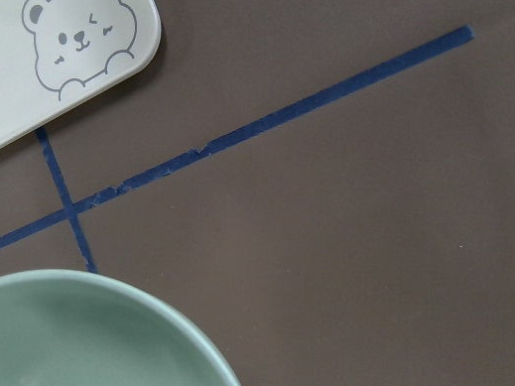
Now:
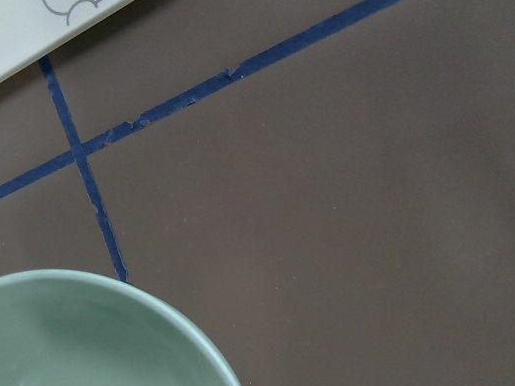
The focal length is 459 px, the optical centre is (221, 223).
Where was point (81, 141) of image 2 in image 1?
[73, 201]
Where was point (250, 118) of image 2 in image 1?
[216, 190]
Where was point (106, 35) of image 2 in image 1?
[93, 111]
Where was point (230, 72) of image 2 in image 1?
[199, 150]
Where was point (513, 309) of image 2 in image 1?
[436, 362]
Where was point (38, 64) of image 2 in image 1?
[35, 133]
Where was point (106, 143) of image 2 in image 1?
[94, 204]
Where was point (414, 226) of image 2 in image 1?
[354, 289]
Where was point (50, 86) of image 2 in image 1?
[44, 152]
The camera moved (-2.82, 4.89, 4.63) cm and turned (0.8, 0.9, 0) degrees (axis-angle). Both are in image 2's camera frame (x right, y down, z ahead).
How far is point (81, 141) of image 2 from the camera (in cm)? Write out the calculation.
Match in image 1: (73, 201)
Lens distortion: small
With the camera's turn undone = (73, 201) rotated by (-0.8, -0.9, 0) degrees = (65, 207)
Shift in y = 207 − 141 = 66 px
Pixels from centre = 207 − 223 = -16 px
Depth = (focal length × move down − pixels from centre × move ahead) / shift = (459 × 4.89 − (-16) × 4.63) / 66 = (2244.51 − (-74.08)) / 66 = 2318.59 / 66 = 35.1 cm
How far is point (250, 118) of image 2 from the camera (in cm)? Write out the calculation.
Match in image 1: (216, 190)
Lens distortion: small
With the camera's turn undone = (216, 190) rotated by (-0.8, -0.9, 0) degrees = (209, 196)
Shift in y = 196 − 118 = 78 px
Pixels from centre = 196 − 223 = -27 px
Depth = (focal length × move down − pixels from centre × move ahead) / shift = (459 × 4.89 − (-27) × 4.63) / 78 = (2244.51 − (-125.01)) / 78 = 2369.52 / 78 = 30.4 cm
